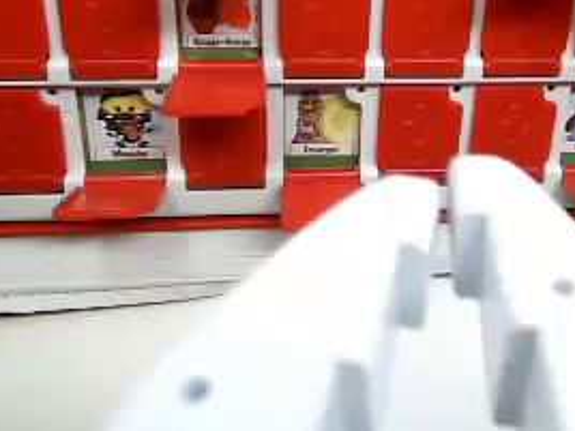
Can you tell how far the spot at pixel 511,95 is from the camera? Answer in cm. 23.4
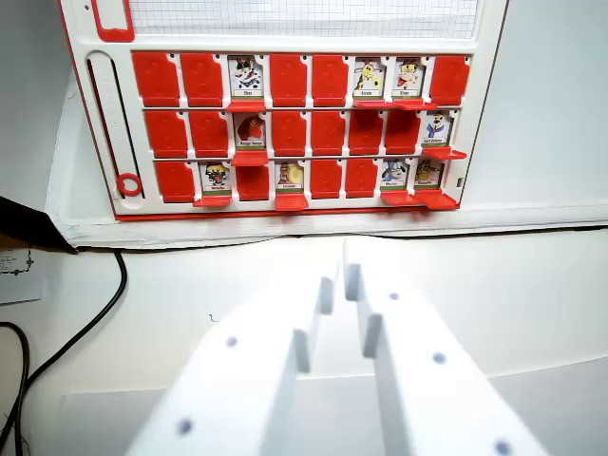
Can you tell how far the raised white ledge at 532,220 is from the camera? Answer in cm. 33.0
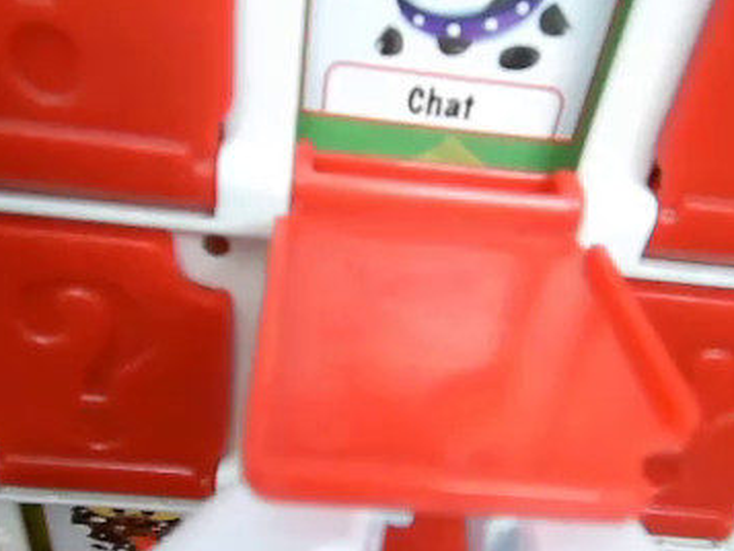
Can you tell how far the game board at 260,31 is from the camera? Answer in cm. 5.6
